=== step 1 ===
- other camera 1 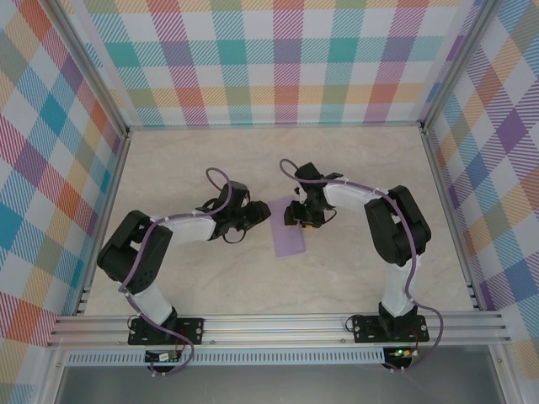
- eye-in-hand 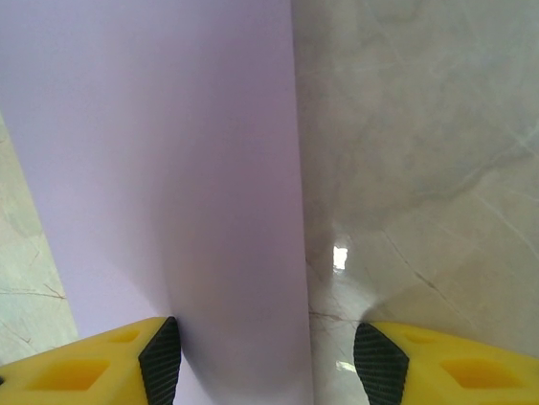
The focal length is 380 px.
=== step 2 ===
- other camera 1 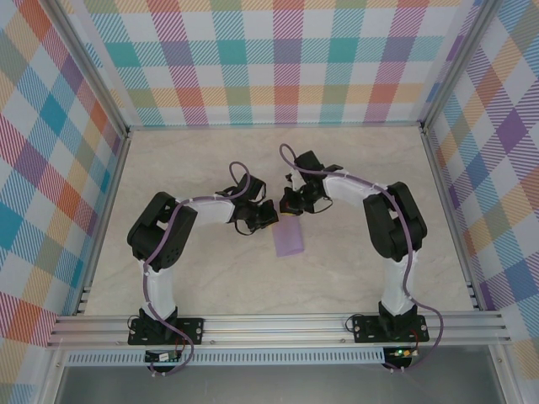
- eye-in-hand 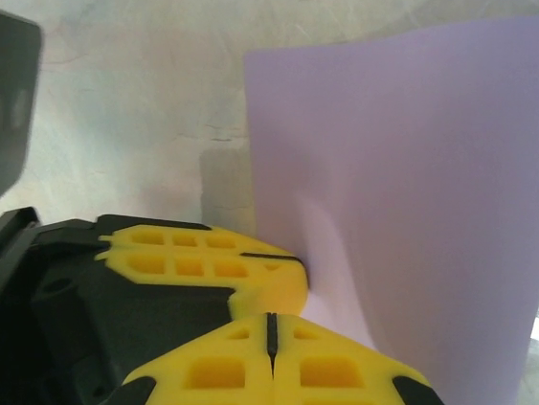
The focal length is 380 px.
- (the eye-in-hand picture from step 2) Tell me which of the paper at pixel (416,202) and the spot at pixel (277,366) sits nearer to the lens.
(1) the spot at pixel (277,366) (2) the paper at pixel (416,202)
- (1) the spot at pixel (277,366)
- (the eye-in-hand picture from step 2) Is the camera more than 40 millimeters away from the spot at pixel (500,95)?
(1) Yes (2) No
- (1) Yes
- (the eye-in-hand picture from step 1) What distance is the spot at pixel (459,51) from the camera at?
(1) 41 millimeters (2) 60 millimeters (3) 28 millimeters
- (2) 60 millimeters
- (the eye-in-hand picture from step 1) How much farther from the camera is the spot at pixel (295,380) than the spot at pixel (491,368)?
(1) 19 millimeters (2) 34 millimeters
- (2) 34 millimeters
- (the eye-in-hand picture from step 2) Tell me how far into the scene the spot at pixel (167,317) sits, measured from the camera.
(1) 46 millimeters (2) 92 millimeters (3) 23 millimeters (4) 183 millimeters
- (2) 92 millimeters
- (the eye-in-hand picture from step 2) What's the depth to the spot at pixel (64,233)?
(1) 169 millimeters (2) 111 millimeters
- (2) 111 millimeters
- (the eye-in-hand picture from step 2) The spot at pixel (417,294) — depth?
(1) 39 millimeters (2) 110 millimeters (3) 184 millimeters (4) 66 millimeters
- (2) 110 millimeters
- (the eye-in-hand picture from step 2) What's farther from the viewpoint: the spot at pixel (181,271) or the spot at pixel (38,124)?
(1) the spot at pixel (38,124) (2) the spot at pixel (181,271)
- (1) the spot at pixel (38,124)
